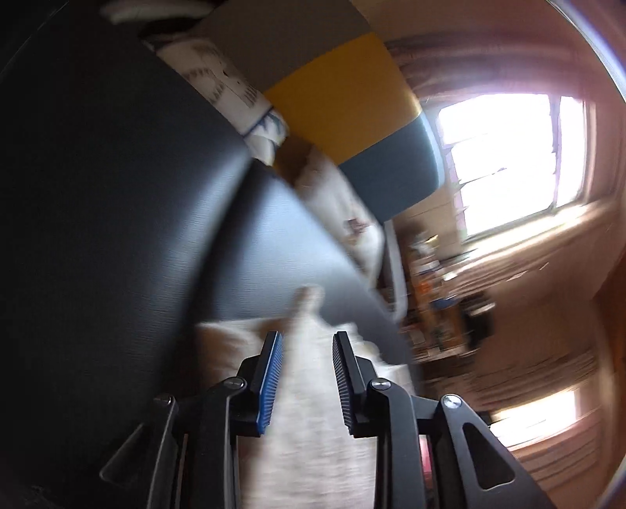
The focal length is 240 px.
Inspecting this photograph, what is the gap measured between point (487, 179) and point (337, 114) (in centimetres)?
116.3

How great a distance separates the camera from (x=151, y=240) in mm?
151

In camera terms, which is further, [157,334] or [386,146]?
[386,146]

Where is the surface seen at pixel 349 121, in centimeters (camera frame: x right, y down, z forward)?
(14.2, -51.0, 69.0)

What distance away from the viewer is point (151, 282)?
0.144m

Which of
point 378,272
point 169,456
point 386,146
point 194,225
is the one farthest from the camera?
point 378,272

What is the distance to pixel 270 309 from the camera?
9.59 inches

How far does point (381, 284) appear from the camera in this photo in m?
0.908

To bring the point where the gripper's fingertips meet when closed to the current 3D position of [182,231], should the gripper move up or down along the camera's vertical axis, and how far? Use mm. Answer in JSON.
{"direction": "up", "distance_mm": 69}

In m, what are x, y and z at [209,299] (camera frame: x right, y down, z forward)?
(-0.078, 0.020, 0.184)

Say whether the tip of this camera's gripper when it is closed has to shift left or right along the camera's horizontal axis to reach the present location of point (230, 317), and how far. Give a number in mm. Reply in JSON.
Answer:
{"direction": "left", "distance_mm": 64}

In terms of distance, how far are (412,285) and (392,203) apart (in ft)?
1.686

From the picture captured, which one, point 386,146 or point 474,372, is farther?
point 474,372

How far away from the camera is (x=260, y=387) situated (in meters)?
0.080

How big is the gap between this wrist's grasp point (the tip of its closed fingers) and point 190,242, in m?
0.125

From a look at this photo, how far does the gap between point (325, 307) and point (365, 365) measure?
9.50 inches

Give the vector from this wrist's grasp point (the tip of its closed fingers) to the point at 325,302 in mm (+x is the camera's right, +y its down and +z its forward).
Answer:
(27, 6, 216)

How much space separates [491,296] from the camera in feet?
6.614

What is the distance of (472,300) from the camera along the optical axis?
84.09 inches

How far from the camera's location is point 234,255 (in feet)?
0.730

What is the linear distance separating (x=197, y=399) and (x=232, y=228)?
0.184 m

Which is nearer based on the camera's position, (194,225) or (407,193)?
(194,225)

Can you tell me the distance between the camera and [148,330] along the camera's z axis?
0.133 meters

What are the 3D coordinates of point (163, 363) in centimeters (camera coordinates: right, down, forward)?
(-9.6, 6.0, 13.4)

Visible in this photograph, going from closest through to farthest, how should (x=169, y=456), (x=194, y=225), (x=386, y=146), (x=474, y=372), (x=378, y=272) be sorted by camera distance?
(x=169, y=456) < (x=194, y=225) < (x=386, y=146) < (x=378, y=272) < (x=474, y=372)

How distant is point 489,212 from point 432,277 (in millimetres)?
708

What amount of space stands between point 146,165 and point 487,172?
167.4 centimetres
